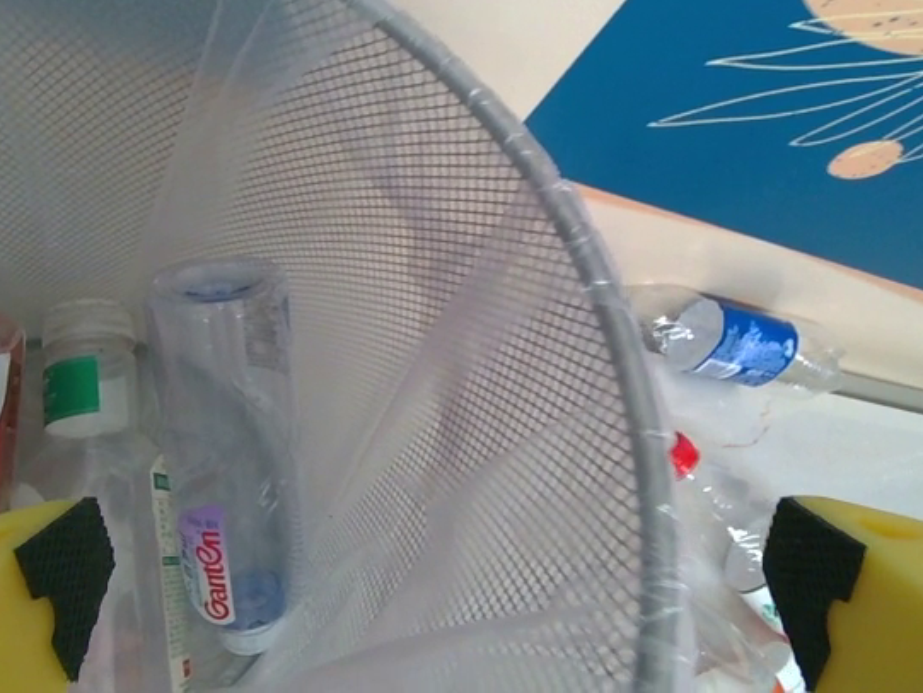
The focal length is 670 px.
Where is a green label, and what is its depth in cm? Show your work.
Pixel: (70, 393)
Edges: (72, 359), (72, 415)
Size in pixels = 415 - 359 = 56 px
Actual size ≈ 2.5 cm
Depth = focal length × actual size / size in pixels = 670 × 2.5 / 56 = 29.9 cm
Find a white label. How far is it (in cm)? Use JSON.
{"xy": [173, 582], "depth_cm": 27.5}
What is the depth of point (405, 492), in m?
0.238
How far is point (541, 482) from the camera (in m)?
0.176
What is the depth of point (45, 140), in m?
0.219
